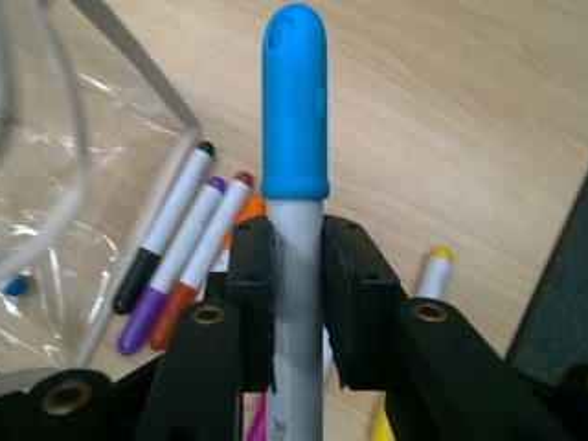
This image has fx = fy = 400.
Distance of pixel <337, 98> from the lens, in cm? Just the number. 31.2
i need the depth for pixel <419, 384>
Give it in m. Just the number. 0.065
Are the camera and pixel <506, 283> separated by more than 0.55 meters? no
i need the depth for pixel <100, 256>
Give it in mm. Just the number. 276
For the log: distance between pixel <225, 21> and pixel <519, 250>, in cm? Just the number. 28.4
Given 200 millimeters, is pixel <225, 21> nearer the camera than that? no
